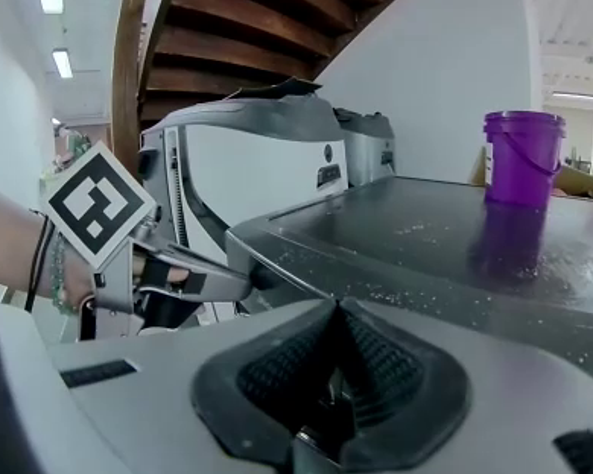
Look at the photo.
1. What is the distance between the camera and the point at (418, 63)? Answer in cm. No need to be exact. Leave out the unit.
104
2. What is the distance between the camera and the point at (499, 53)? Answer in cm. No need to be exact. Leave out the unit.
71
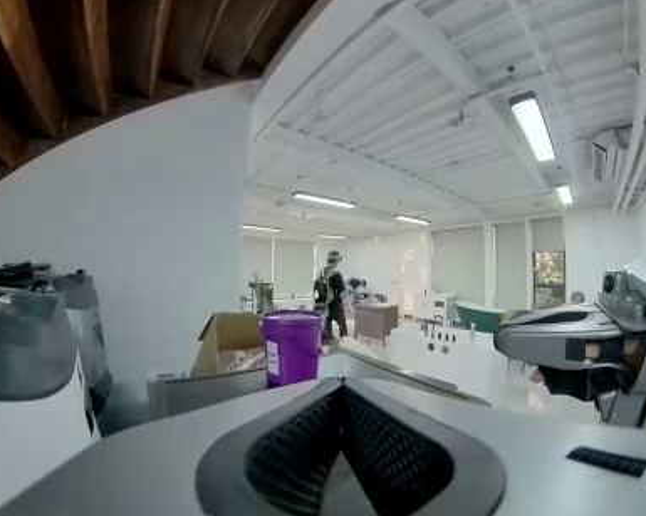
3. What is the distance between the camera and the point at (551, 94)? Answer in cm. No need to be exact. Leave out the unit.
139
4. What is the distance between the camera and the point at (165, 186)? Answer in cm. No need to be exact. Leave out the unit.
133
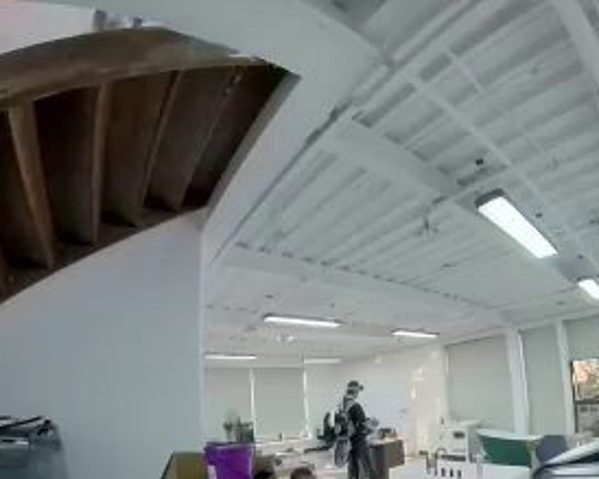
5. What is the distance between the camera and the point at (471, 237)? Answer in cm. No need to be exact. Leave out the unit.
294
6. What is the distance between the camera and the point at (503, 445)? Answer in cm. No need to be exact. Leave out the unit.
356
